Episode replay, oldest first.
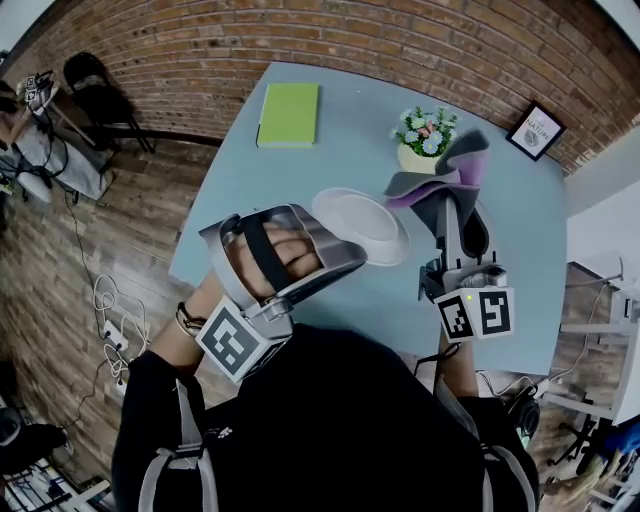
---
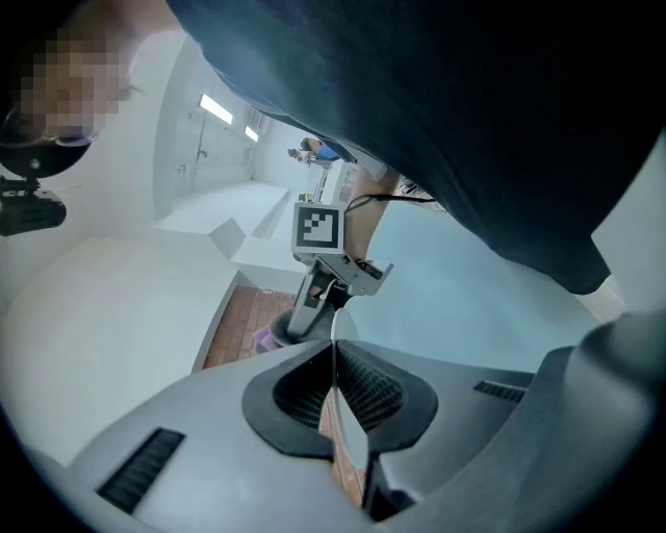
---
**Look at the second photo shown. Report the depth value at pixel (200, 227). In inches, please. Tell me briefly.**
33.3 in from the camera.

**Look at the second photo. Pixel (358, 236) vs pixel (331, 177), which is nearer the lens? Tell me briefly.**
Going with pixel (358, 236).

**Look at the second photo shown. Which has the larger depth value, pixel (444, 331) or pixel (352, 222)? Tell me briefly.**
Pixel (444, 331) sits farther back.

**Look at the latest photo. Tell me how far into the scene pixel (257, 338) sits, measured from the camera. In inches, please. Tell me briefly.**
Pixel (257, 338) sits about 9.0 in away.

